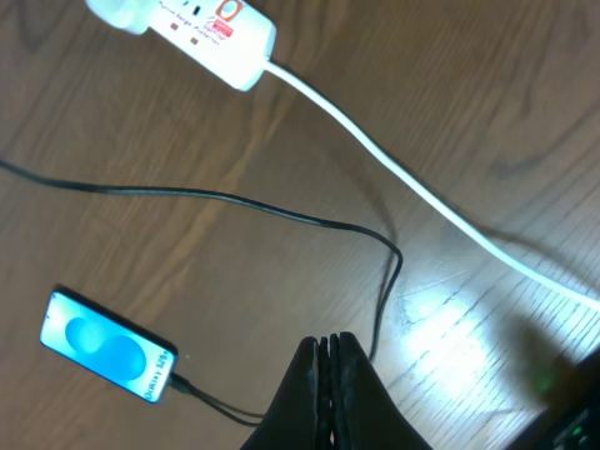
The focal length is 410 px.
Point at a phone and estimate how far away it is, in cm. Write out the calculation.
Pixel: (93, 336)
Endpoints: (46, 311), (168, 377)
Size in pixels = √((168 − 46)² + (377 − 311)²) = 139 px
Physical size ≈ 15.8 cm
Distance = focal length × physical size / size in pixels = 410 × 15.8 / 139 = 46.6 cm
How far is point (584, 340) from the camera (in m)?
0.377
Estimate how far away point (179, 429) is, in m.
0.464
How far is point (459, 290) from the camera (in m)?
0.387
